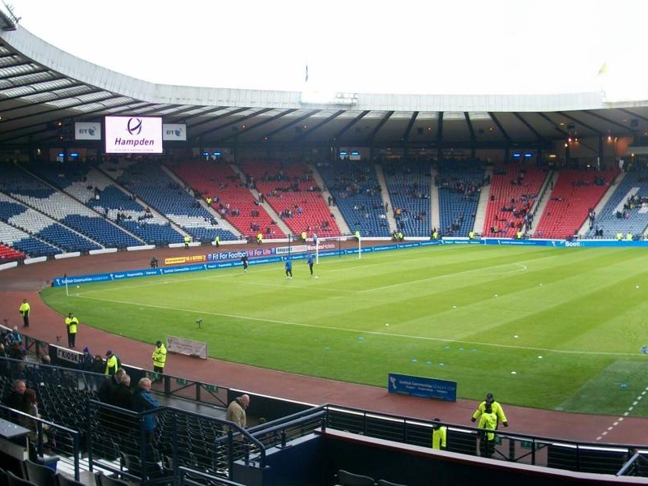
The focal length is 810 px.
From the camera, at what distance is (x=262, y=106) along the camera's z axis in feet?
223

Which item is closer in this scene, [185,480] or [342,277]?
[185,480]

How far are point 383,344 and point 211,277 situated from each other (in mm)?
24597

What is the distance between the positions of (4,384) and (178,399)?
7.63 m

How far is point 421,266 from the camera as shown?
182 feet

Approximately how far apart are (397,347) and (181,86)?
1550 inches

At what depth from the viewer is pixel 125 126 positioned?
6467cm

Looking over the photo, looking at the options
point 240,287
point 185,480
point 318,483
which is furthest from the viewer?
point 240,287

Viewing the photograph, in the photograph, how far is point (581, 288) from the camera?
139 feet

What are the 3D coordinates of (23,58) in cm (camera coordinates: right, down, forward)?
(-1697, -1043, 4651)

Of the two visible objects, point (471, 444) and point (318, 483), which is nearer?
point (318, 483)

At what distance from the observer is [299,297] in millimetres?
42305

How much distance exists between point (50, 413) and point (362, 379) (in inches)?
481

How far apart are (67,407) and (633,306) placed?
28.7 m

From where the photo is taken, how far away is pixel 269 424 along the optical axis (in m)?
13.2

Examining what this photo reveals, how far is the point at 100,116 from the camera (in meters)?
68.6

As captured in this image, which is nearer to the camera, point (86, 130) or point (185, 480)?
point (185, 480)

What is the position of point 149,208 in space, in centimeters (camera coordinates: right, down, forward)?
(-1700, -336, 7978)

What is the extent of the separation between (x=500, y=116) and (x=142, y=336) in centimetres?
5404

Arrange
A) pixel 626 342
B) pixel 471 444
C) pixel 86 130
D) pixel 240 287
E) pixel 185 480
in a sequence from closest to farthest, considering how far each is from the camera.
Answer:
pixel 185 480
pixel 471 444
pixel 626 342
pixel 240 287
pixel 86 130

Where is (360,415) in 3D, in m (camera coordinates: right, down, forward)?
(0.79, 3.68, 17.37)

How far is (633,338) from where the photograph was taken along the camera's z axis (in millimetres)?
29650

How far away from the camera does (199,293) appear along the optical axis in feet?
148
